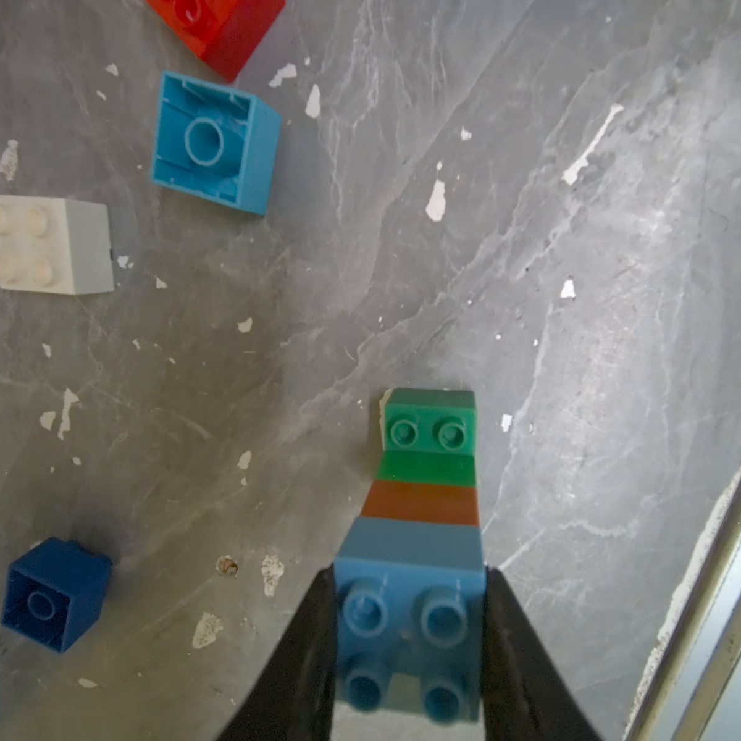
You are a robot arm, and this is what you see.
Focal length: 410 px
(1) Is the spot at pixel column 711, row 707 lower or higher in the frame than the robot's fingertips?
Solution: lower
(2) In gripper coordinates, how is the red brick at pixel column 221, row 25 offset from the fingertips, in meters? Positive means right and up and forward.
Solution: [-0.054, 0.116, 0.092]
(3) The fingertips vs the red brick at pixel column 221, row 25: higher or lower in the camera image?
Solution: lower
